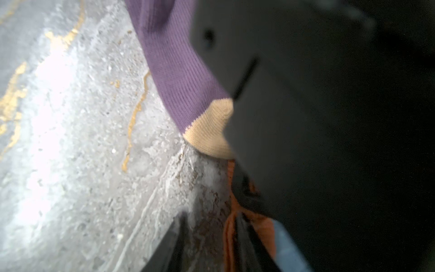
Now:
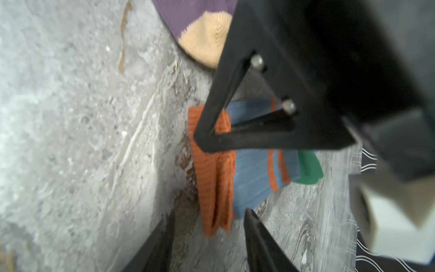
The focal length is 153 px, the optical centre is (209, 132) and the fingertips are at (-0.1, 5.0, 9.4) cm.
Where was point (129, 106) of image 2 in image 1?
[128, 206]
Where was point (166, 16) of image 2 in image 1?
[171, 113]
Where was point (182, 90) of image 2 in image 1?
[187, 178]
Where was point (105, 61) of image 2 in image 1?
[110, 163]
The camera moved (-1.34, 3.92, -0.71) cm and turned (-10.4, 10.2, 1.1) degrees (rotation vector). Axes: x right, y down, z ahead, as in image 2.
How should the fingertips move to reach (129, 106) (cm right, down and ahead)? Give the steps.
Same point in image 1: (128, 206)
Lens distortion: small
Without the rotation = (128, 206) rotated by (10.4, -10.2, -1.1) degrees = (98, 182)
Disparity in y = 182 - 106 = 76 px
Pixels from centre = 182 - 132 = 50 px
Depth = (focal length · move down - pixels from centre · move ahead) / disparity = (153 · 3.92 - 50 · (-0.71)) / 76 = (599.76 - (-35.5)) / 76 = 635.26 / 76 = 8.4 cm
Right of the camera = (x - centre x) · depth / focal length = (129 - 209) · 8.4 / 153 = -4.4 cm
Down from the camera = (y - centre y) · depth / focal length = (106 - 132) · 8.4 / 153 = -1.4 cm
From the fingertips = (right, down, depth) - fingertips = (-4.4, -1.4, 8.4) - (-0.1, 5.0, 9.4) = (-4.3, -6.4, -1.0) cm
Would closing now pinch that exact spot? no
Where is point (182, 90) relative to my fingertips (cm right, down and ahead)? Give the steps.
Same point in image 1: (187, 178)
Lens distortion: small
Without the rotation = (187, 178) rotated by (10.4, -10.2, -1.1) degrees = (160, 151)
Disparity in y = 151 - 90 = 61 px
Pixels from centre = 151 - 132 = 19 px
Depth = (focal length · move down - pixels from centre · move ahead) / disparity = (153 · 3.92 - 19 · (-0.71)) / 61 = (599.76 - (-13.49)) / 61 = 613.25 / 61 = 10.1 cm
Right of the camera ≈ -1.8 cm
Down from the camera ≈ -2.6 cm
From the fingertips = (right, down, depth) - fingertips = (-1.8, -2.6, 10.1) - (-0.1, 5.0, 9.4) = (-1.7, -7.6, 0.7) cm
Would closing now pinch that exact spot? no
